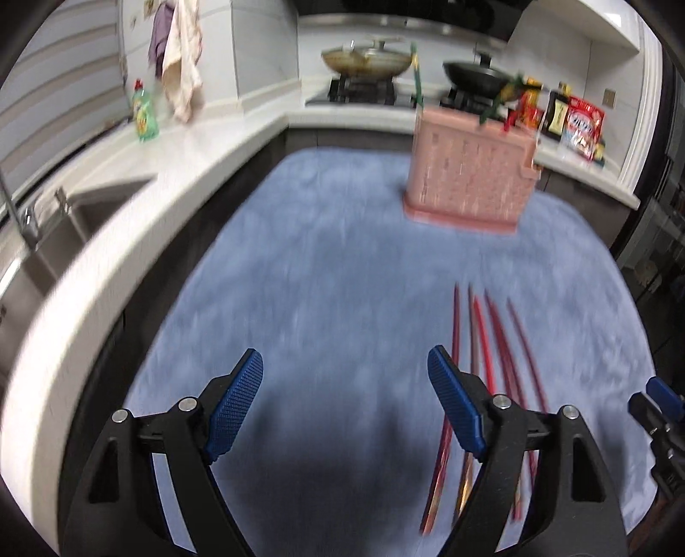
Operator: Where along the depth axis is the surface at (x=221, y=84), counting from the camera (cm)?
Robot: I'd estimate 52.8 centimetres.
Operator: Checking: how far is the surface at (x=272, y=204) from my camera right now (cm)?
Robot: It's about 36.3 centimetres away.
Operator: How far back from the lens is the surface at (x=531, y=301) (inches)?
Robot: Somewhere near 9.9 inches.
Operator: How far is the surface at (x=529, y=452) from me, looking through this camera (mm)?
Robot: Around 143 millimetres.
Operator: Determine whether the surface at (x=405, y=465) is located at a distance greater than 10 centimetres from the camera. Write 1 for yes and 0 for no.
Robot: 1
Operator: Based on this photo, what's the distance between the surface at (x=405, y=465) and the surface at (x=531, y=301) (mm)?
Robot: Roughly 230 millimetres in a straight line.
